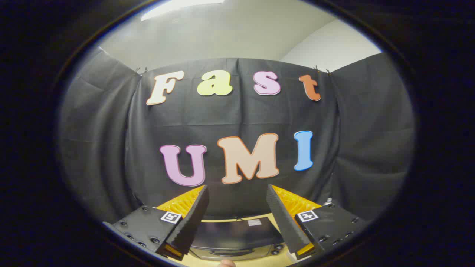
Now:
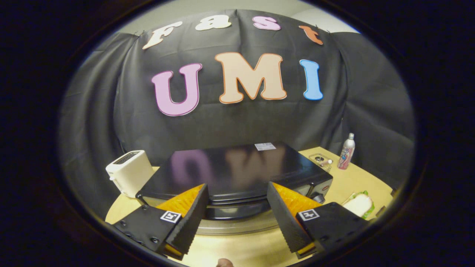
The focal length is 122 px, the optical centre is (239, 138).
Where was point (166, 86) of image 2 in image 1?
[175, 160]
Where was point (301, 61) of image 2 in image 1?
[296, 135]
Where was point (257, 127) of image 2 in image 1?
[253, 198]
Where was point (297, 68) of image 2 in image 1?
[290, 142]
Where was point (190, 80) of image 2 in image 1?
[196, 161]
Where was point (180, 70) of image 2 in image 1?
[186, 149]
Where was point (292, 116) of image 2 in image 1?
[283, 187]
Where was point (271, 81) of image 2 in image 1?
[265, 161]
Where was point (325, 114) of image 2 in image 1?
[314, 178]
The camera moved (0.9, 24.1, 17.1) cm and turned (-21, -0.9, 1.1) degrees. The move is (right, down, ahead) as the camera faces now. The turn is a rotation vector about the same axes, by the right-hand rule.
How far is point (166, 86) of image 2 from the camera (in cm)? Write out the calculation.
In image 1: (175, 160)
Lens distortion: too large to triangulate
Depth ≈ 51.6 cm
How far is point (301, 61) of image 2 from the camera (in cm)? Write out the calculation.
In image 1: (296, 135)
Lens distortion: too large to triangulate
Depth ≈ 54.6 cm
